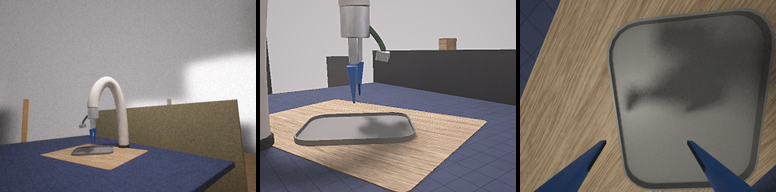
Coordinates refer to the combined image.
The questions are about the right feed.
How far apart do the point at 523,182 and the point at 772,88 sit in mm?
478

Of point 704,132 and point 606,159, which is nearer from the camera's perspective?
point 704,132

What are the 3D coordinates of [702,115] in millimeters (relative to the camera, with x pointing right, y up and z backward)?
(86, -31, -168)

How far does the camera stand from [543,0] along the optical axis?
0.148 m

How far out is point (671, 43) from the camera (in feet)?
0.487

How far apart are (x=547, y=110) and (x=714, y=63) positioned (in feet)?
0.906

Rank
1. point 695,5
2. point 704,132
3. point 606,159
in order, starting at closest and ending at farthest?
point 695,5 < point 704,132 < point 606,159

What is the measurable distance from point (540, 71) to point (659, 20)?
0.639ft

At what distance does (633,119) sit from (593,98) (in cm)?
7.2

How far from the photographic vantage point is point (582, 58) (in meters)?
0.160

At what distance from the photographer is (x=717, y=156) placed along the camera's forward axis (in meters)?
0.181

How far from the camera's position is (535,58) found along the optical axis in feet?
0.540

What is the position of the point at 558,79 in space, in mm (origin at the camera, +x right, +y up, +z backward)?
(-141, 26, -167)

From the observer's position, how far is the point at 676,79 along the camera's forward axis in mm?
158

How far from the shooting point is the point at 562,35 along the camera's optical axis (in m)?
0.154

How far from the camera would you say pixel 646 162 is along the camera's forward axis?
0.189m

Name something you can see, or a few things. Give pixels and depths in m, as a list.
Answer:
- tray (690,94): 0.162 m

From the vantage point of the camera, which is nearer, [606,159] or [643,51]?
[643,51]
